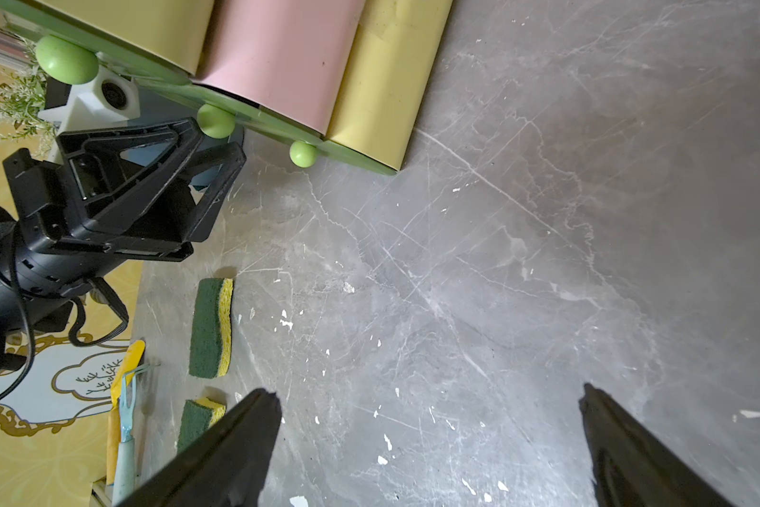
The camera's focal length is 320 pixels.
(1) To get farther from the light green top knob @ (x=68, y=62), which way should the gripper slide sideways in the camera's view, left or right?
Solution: right
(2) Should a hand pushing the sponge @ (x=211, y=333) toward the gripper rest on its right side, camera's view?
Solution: no
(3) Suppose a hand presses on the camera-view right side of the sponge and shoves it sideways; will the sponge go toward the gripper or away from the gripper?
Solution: away from the gripper
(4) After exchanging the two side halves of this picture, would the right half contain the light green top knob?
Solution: yes
